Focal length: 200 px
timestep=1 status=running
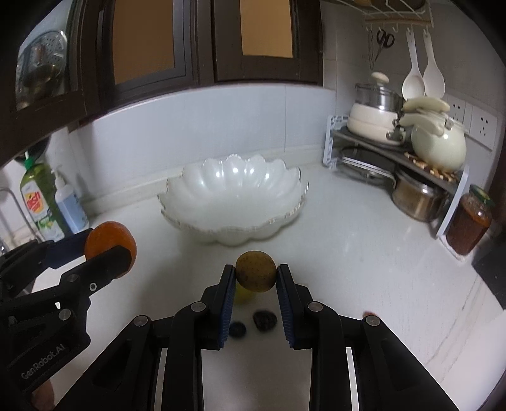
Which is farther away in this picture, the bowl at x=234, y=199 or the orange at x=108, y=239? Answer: bowl
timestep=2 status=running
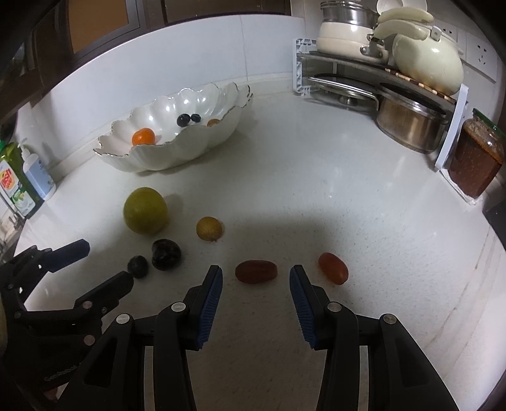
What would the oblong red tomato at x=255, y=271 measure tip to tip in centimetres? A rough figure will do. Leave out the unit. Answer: 3
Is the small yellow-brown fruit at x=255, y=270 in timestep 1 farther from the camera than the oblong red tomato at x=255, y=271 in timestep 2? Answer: No.
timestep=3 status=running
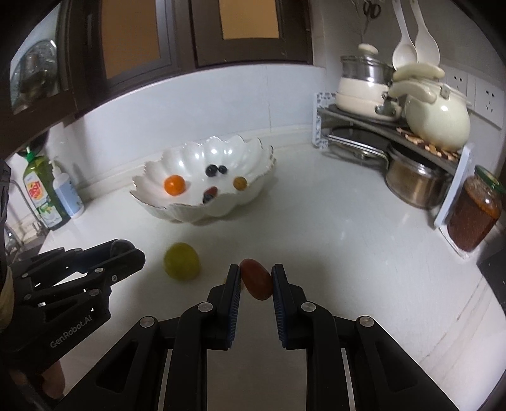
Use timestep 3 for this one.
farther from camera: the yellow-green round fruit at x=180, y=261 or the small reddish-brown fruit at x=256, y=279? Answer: yellow-green round fruit
